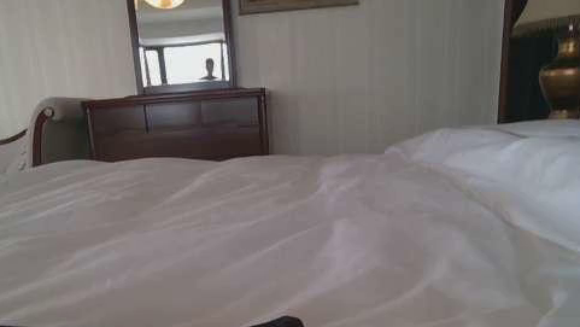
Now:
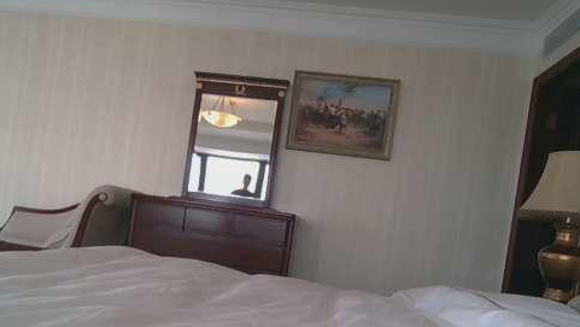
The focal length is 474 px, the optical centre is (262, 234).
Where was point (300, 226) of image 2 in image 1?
[273, 100]
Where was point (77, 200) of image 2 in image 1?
[27, 123]
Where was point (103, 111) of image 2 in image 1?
[24, 13]
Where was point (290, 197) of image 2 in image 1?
[255, 70]
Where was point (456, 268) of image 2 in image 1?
[446, 112]
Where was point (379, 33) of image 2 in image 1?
out of view
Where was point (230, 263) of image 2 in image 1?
[206, 156]
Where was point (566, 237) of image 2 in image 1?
[569, 47]
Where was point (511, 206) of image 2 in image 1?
[500, 29]
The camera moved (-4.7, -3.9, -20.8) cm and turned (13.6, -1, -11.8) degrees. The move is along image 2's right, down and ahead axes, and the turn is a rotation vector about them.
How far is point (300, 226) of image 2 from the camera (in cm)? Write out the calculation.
Same point in image 1: (273, 100)
Lens distortion: small
Without the rotation = (273, 100) rotated by (-13.6, 1, 11.8) degrees = (296, 221)
Parallax in y = 221 - 226 = -5 px, too small to triangulate
Depth: about 367.4 cm
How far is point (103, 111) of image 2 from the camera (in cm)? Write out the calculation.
Same point in image 1: (24, 13)
Lens distortion: small
Without the rotation = (24, 13) rotated by (-13.6, 1, 11.8) degrees = (88, 101)
Parallax in x = 88 - 103 = -15 px
Pixels from centre = 88 - 262 = -174 px
Depth = (focal length * move right - pixels from centre * move ahead) / parallax = (474 * (-4.7) - (-174) * (-20.8)) / (-15) = (-2227.8 - 3619.2) / (-15) = -5847 / (-15) = 389.8 cm
